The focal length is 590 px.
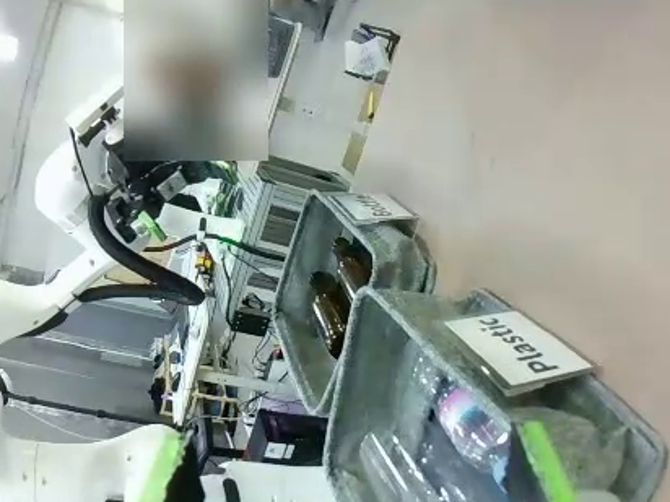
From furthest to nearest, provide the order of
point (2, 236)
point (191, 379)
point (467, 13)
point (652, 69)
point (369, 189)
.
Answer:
point (2, 236), point (191, 379), point (369, 189), point (467, 13), point (652, 69)

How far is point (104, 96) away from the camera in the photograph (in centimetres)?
59.5

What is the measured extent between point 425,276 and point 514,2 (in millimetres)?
331

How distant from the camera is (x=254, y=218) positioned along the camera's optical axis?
7.225ft

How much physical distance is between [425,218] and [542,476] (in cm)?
59.5

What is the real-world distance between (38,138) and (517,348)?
5616 mm

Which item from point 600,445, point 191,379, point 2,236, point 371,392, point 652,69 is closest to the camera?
point 600,445

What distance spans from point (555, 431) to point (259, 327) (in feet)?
7.25

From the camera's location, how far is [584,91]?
474 mm

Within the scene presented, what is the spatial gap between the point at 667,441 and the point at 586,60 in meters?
0.33

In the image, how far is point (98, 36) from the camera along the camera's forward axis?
16.453 ft

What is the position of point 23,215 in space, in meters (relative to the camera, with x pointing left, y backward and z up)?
(3.017, -5.150, 0.368)

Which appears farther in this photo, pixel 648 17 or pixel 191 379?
pixel 191 379

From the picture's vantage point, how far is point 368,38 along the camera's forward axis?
2896 millimetres

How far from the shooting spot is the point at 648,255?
377 millimetres

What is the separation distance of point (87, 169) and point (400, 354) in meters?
0.39

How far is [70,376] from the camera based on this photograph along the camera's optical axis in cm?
462.0

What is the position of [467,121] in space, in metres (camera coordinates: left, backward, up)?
(-0.151, -0.650, 0.150)

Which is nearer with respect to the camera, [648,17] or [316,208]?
[648,17]

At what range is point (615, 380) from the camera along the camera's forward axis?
379 millimetres

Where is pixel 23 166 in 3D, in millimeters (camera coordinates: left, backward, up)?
(2983, -5062, 832)

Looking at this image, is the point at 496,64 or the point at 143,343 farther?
the point at 143,343

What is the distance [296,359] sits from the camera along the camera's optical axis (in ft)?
2.68
